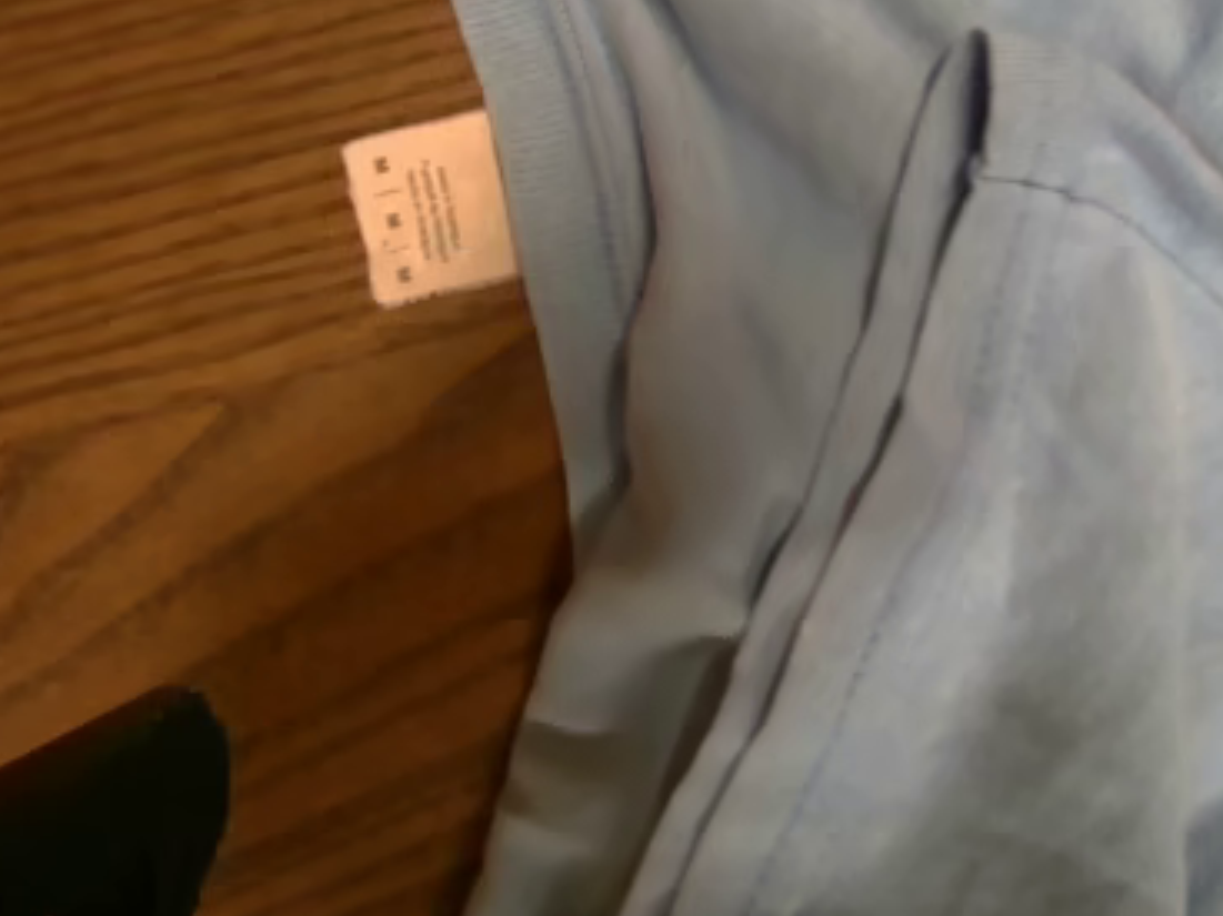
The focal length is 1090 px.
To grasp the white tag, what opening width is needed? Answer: 0.022 m
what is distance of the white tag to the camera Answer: 0.166 m
